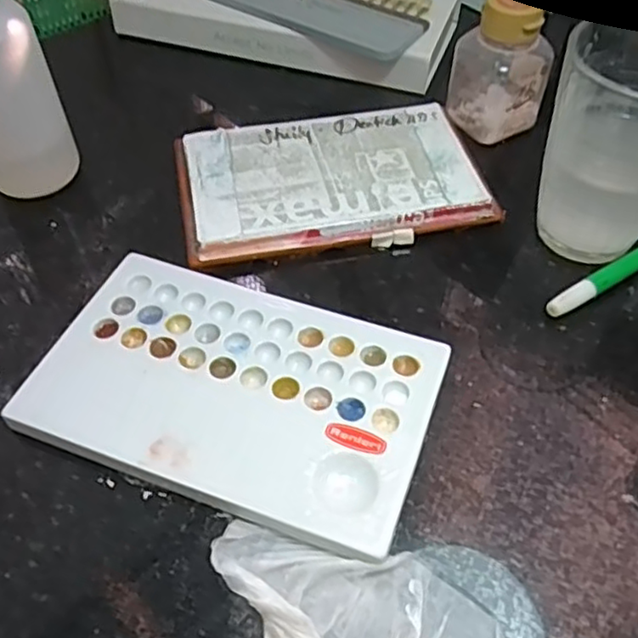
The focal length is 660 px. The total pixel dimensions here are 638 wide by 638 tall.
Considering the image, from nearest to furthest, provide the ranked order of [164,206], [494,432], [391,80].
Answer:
[494,432], [164,206], [391,80]

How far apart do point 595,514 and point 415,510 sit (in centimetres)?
6.4

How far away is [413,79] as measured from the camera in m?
0.393

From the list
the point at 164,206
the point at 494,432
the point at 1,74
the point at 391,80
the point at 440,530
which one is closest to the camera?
the point at 440,530

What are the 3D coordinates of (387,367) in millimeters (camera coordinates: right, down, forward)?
(28, 20, 265)

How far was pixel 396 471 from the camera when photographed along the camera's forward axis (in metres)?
0.236

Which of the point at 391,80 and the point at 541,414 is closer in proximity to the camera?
the point at 541,414

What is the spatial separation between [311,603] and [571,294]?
0.171 m

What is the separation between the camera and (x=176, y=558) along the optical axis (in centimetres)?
22.8

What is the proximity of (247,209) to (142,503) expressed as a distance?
146mm

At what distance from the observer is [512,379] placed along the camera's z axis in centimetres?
27.3

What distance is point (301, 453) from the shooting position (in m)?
0.241

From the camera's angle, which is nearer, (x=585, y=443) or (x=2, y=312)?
(x=585, y=443)

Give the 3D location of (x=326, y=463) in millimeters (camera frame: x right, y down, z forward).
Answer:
(3, 52, 239)

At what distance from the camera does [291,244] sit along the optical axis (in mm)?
311

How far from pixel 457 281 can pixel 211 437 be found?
135 mm

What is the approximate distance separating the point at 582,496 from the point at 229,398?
0.136 metres

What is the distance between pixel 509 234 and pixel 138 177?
0.195 m

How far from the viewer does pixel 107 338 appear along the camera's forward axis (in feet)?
0.901

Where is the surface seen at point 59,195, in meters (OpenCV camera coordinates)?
(-0.137, -0.065, 0.346)

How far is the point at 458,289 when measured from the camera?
0.304m

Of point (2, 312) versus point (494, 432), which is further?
point (2, 312)

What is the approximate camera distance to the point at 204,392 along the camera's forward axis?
25.9 cm
